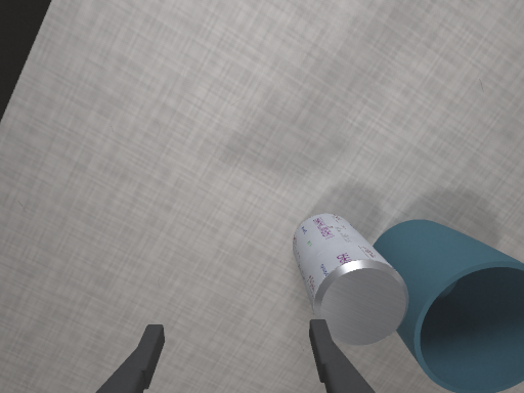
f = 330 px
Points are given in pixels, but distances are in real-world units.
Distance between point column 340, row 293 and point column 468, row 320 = 18 cm
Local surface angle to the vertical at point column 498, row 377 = 0°
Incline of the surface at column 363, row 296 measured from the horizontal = 0°
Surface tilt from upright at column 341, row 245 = 0°
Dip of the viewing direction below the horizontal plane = 77°
